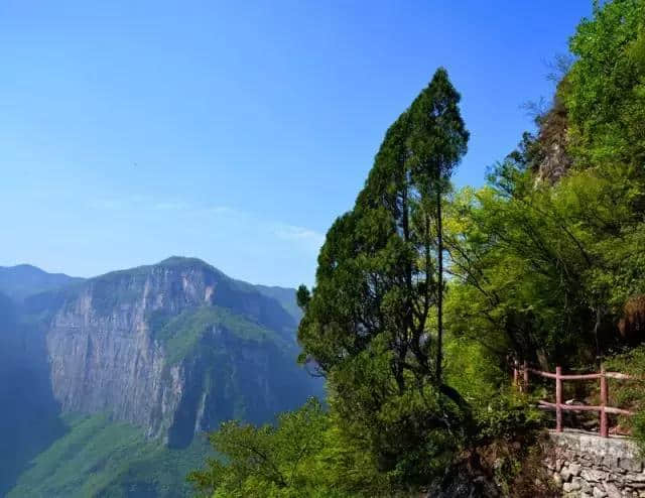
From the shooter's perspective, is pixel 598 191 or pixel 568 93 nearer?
pixel 598 191

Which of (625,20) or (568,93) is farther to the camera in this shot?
(568,93)

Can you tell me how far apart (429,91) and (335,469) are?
1101 cm

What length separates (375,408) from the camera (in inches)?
522

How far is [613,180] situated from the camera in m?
14.2

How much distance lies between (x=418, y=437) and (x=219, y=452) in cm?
1316

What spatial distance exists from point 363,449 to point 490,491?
315 cm

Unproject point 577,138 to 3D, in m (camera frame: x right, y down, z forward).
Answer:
(8.81, -3.80, 18.98)

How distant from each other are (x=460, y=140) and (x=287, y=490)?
12.6 meters

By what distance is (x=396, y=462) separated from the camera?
13.5m

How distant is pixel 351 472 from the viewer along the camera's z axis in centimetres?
1591

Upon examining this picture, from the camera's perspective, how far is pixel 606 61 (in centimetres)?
1445

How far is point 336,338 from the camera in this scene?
45.8 ft

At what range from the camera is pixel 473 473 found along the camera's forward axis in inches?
511

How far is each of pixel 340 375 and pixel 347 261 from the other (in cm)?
278

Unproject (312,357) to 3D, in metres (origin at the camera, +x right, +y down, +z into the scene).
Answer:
(-0.26, 2.89, 14.68)

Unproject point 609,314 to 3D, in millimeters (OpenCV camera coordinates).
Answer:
(7581, 1719, 14562)

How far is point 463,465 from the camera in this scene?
43.7ft

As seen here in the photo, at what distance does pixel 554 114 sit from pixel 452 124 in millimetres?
16440

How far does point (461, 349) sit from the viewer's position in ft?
60.5

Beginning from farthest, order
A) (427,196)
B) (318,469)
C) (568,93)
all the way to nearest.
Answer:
(568,93) > (318,469) > (427,196)

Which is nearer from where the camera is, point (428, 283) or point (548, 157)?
point (428, 283)

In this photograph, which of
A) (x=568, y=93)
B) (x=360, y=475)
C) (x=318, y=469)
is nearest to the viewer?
(x=360, y=475)
